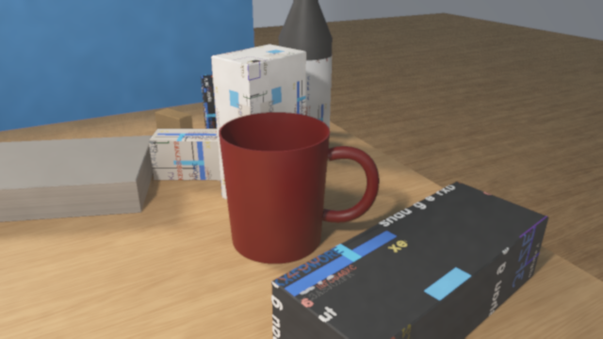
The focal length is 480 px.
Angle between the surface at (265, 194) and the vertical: 3 deg
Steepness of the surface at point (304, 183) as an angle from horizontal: 87 deg
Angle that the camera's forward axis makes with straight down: 64 deg
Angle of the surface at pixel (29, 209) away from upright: 0 deg
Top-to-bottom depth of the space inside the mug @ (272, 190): 9 cm
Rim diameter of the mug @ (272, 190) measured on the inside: 8 cm
